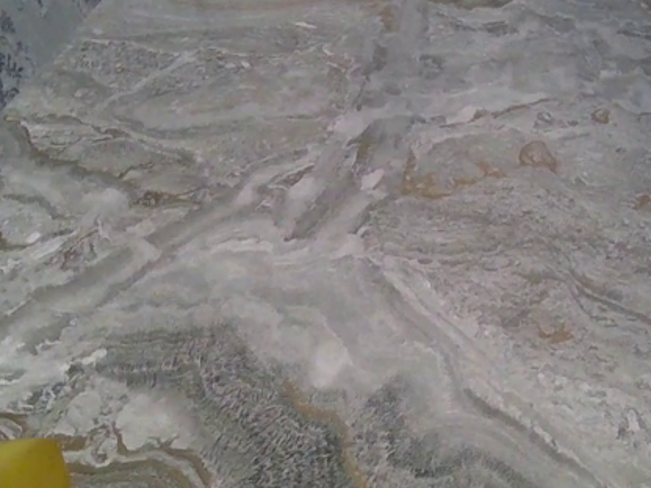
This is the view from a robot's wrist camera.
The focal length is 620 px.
between the spot at pixel (546, 221) and the spot at pixel (348, 17) which is further from camera
Format: JSON
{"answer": "spot at pixel (348, 17)"}

Looking at this photo, is the spot at pixel (509, 419) or the spot at pixel (129, 365) farther from where the picture was taken? Format: JSON
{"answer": "spot at pixel (129, 365)"}

What distance separates the spot at pixel (581, 274) from the camera in millimeters? Format: JSON
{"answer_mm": 186}

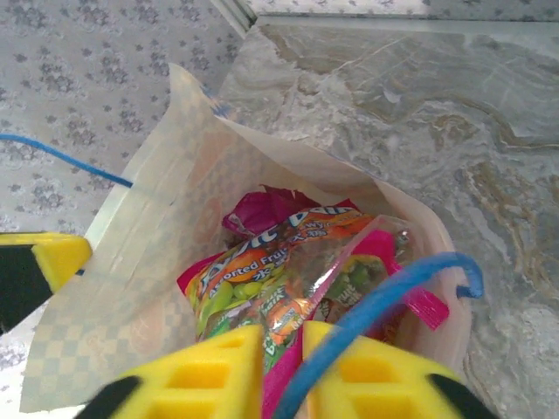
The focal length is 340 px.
between the spot at pixel (106, 180) and the spot at pixel (10, 250) which is further from camera
Format: JSON
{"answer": "spot at pixel (106, 180)"}

Looking at this photo, is the spot at pixel (85, 331) or the spot at pixel (115, 69) farther from where the picture was taken? Format: JSON
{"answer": "spot at pixel (115, 69)"}

What distance separates the spot at pixel (361, 94) from the camera in millimeters? Format: JSON
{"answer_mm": 490}

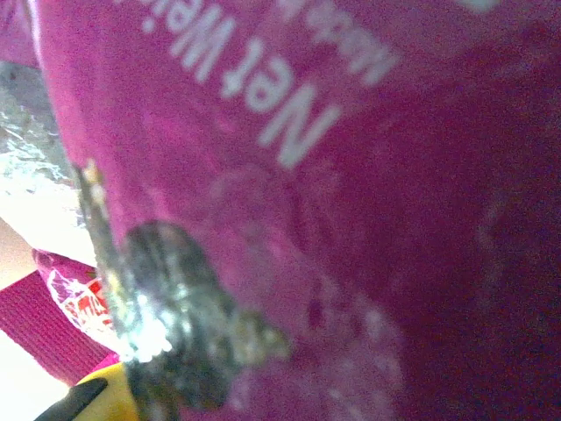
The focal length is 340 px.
What distance separates the spot at pixel (113, 399) from the camera in millimeters? Format: JSON
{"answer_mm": 58}

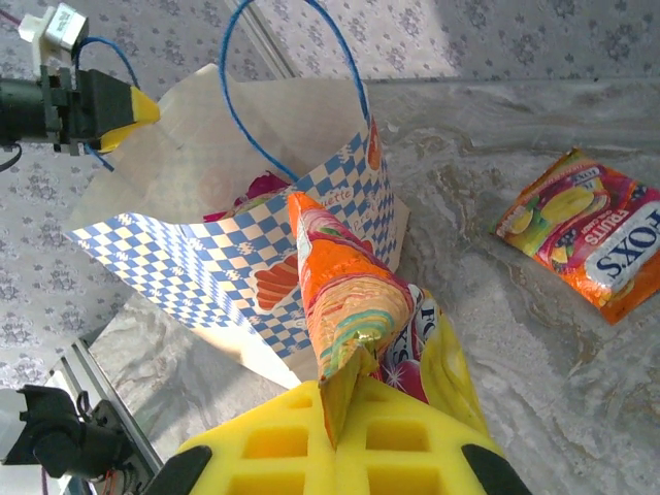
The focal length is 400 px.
What distance separates the spot at pixel (245, 444) from the camera in millimeters? Format: JSON
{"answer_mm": 67}

